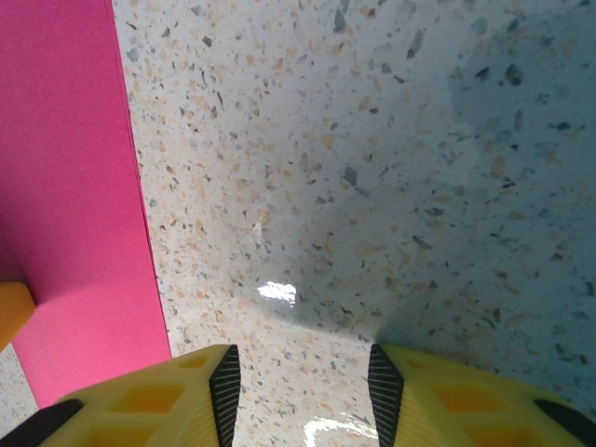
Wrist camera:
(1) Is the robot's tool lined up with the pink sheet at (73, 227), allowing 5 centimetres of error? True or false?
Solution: False
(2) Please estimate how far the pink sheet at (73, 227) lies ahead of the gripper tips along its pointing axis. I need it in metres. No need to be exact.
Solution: 0.06 metres
